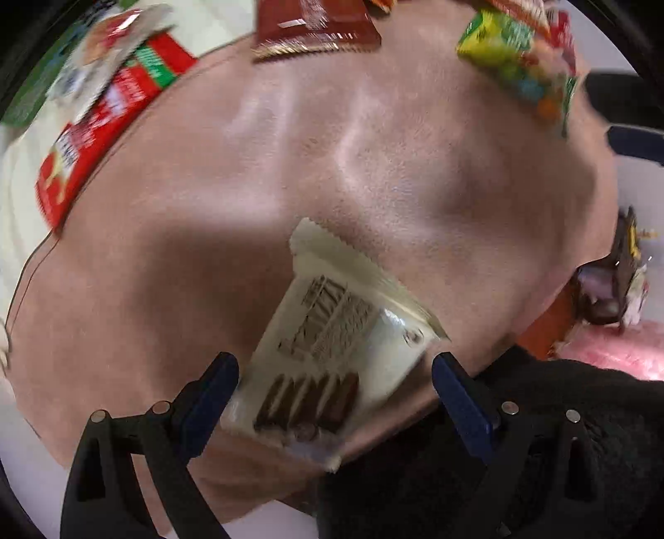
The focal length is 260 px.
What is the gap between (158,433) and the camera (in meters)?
0.051

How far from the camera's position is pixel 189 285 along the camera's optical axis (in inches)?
4.52

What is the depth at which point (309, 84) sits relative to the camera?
10.3 centimetres

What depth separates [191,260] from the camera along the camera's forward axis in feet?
0.371

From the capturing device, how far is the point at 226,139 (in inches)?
4.13

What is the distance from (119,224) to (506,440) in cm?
19.6

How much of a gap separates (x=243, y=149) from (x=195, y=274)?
67mm

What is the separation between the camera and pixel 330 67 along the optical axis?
102 mm

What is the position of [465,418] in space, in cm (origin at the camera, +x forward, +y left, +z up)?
(7.4, -4.8, -5.0)

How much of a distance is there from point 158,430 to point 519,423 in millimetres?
110

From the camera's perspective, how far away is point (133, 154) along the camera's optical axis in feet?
0.321

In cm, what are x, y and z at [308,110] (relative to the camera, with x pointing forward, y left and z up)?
(10.6, 1.3, 8.5)

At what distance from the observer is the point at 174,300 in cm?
11.5

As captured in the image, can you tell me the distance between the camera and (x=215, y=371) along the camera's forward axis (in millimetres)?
88

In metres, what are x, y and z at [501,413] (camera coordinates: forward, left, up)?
(0.062, -0.055, -0.044)
